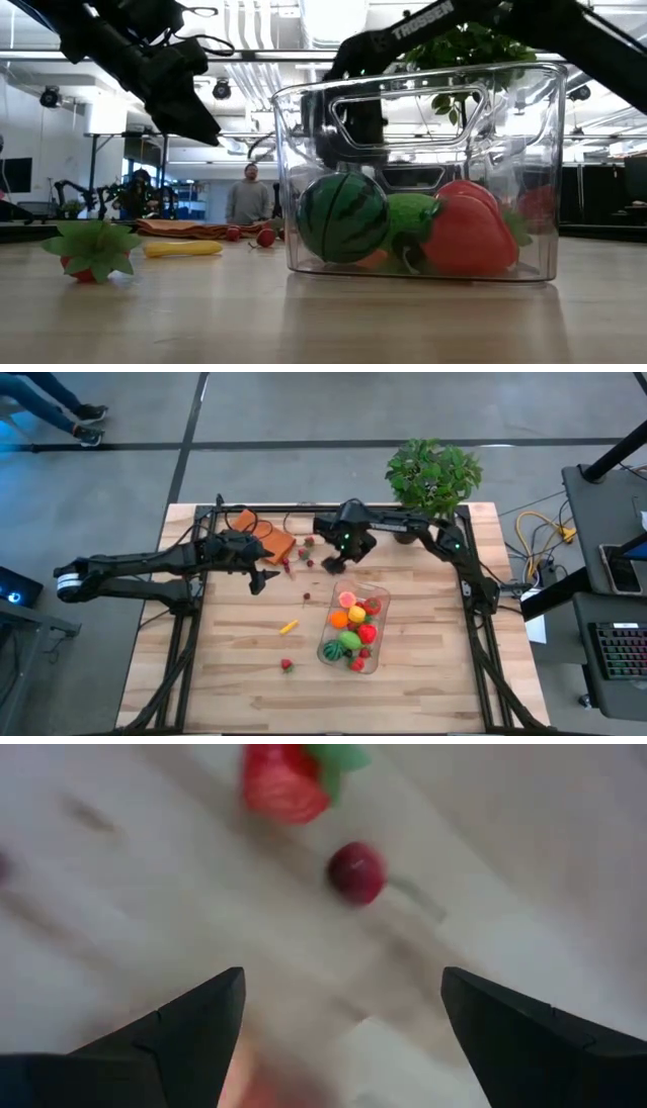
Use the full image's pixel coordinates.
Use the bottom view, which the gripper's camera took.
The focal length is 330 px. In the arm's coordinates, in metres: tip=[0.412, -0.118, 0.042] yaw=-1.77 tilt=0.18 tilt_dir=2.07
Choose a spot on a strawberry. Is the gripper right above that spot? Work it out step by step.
Strawberry: at (288, 780)
Where the gripper would land: (359, 921)
Error right in the picture ≈ -0.023 m
Error up in the picture ≈ 0.060 m
Picture right, in the arm's axes = (cos(yaw), sin(yaw)) = (cos(-1.77), sin(-1.77)) = (-0.198, -0.980)
Picture up, in the arm's axes = (-sin(yaw), cos(yaw)) = (0.980, -0.198)
Move = error right * picture right + error up * picture up = -0.023 * (-0.198, -0.980) + 0.060 * (0.980, -0.198) = (0.063, 0.011) m
Target = tip + move = (0.412, -0.118) + (0.063, 0.011) = (0.475, -0.107) m
Length of the move = sqrt(0.063^2 + 0.011^2) = 0.064 m
Lined up (within 0.02 m)? 0.064 >= 0.02, so no
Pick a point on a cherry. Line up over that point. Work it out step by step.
Cherry: at (356, 873)
Where the gripper would land: (359, 921)
Error right in the picture ≈ -0.002 m
Error up in the picture ≈ 0.028 m
Picture right, in the arm's axes = (cos(yaw), sin(yaw)) = (cos(-1.77), sin(-1.77)) = (-0.198, -0.980)
Picture up, in the arm's axes = (-sin(yaw), cos(yaw)) = (0.980, -0.198)
Move = error right * picture right + error up * picture up = -0.002 * (-0.198, -0.980) + 0.028 * (0.980, -0.198) = (0.028, -0.004) m
Target = tip + move = (0.412, -0.118) + (0.028, -0.004) = (0.440, -0.122) m
Length of the move = sqrt(0.028^2 + (-0.004)^2) = 0.028 m
Lined up already (within 0.02 m)? 0.028 >= 0.02, so no
